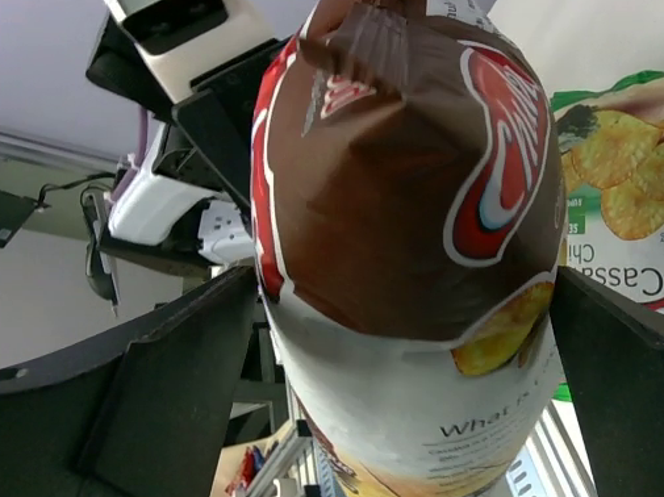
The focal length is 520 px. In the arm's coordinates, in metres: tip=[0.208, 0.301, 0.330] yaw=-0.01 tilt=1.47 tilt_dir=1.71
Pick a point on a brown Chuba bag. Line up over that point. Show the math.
Brown Chuba bag: at (408, 191)
Going straight down, the gripper lands: right of the image
Gap right in the image ~ 0.049 m (measured parallel to the ground, though from here the point appears left of the landing spot)
Gap up in the image ~ -0.009 m
Image right, in the arm's axes = (cos(yaw), sin(yaw)) = (cos(-0.01), sin(-0.01)) = (1.000, -0.010)
Image up, in the arm's axes = (-sin(yaw), cos(yaw)) = (0.010, 1.000)
Move = gap right * image right + gap up * image up = 0.049 * (1.000, -0.010) + (-0.009) * (0.010, 1.000) = (0.049, -0.009) m
Target = tip + move = (0.208, 0.301) + (0.049, -0.009) = (0.257, 0.292) m
Length of the move = sqrt(0.049**2 + (-0.009)**2) = 0.050 m
Already lined up (within 0.02 m)? 0.050 >= 0.02, so no
